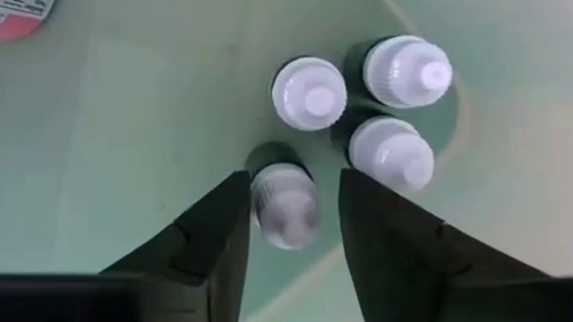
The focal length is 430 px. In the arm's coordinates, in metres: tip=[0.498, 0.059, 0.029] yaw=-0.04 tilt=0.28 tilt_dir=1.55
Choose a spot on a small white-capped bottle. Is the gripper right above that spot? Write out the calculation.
Small white-capped bottle: pixel (284, 201)
Spot straight below the gripper: (299, 190)
Offset right in the image ≈ -0.004 m
Offset up in the image ≈ 0.001 m
Image right, in the arm's axes = (cos(yaw), sin(yaw)) = (cos(-0.04), sin(-0.04)) = (0.999, -0.040)
Image up, in the arm's axes = (-sin(yaw), cos(yaw)) = (0.040, 0.999)
Move = offset right × image right + offset up × image up = -0.004 × (0.999, -0.040) + 0.001 × (0.040, 0.999) = (-0.004, 0.001) m
Target = tip + move = (0.498, 0.059) + (-0.004, 0.001) = (0.494, 0.060) m
Length of the move = √((-0.004)² + 0.001²) = 0.004 m
Lined up (within 0.02 m)? 0.004 < 0.02, so yes
